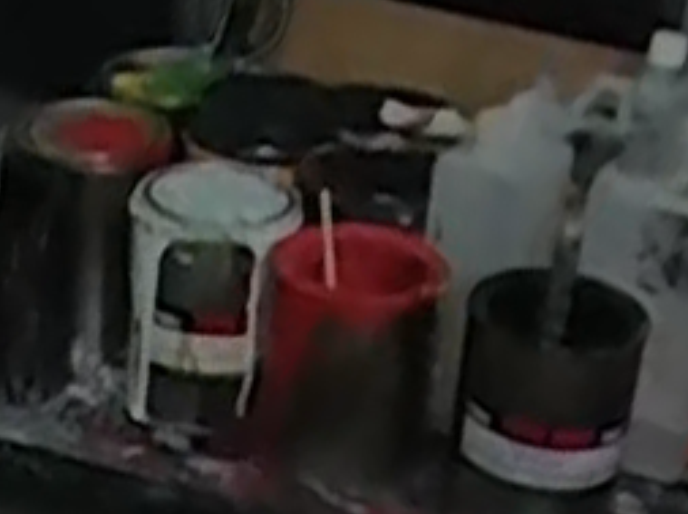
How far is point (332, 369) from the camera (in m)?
1.092
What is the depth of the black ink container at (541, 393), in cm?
107.5
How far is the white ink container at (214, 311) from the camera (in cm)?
116.9
